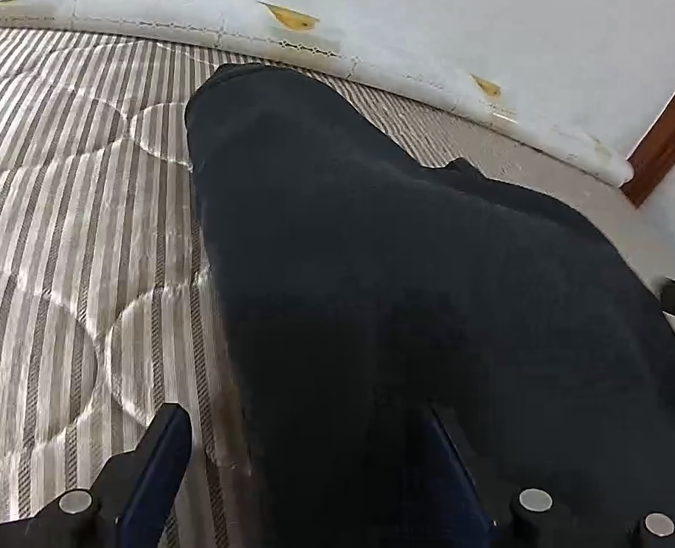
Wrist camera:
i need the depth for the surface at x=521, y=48 45.6 cm
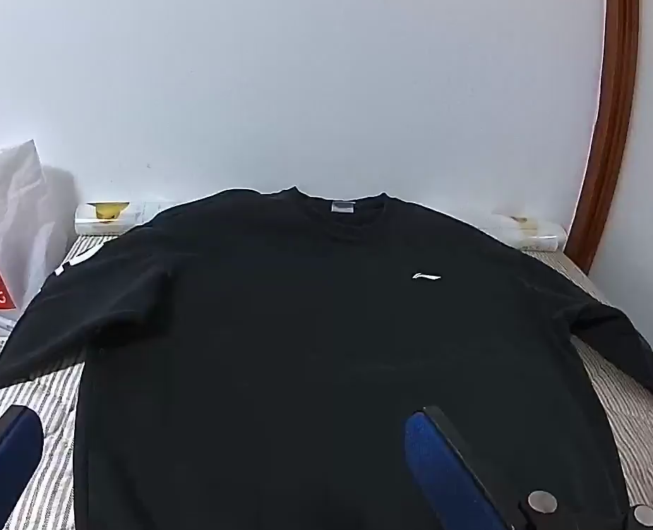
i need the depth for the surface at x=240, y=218 61.7 cm
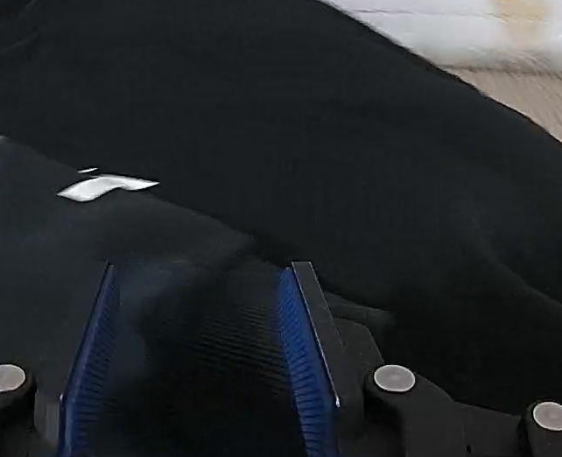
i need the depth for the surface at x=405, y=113 25.9 cm
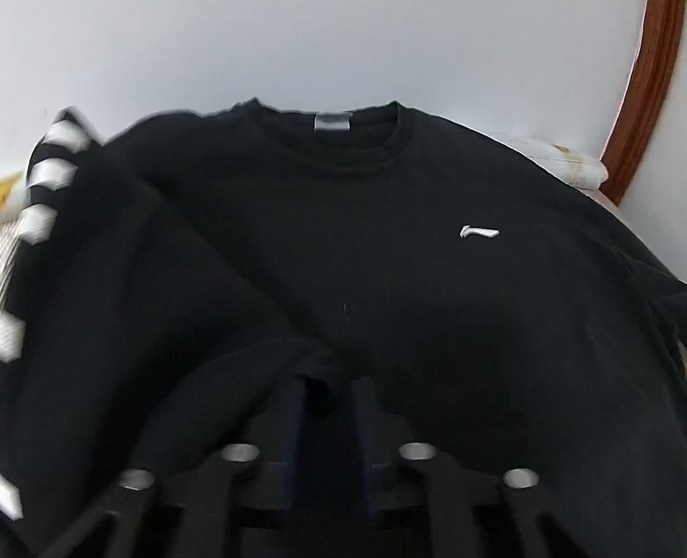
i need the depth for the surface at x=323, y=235 24.0 cm
